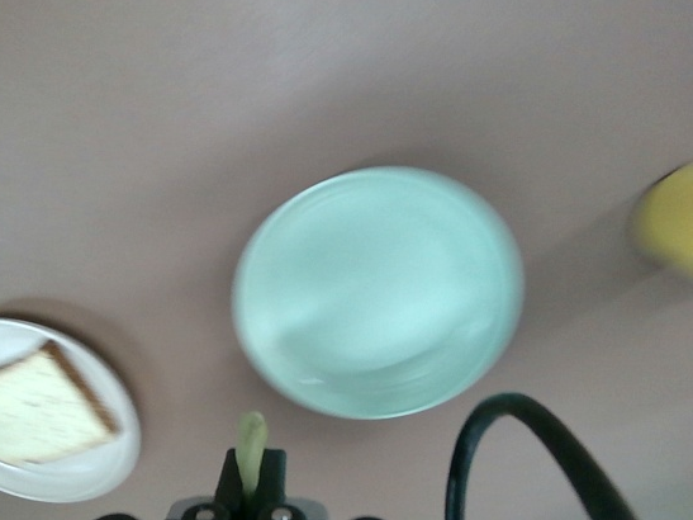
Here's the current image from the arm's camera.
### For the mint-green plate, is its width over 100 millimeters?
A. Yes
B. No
A

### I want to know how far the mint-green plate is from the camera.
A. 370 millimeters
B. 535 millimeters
A

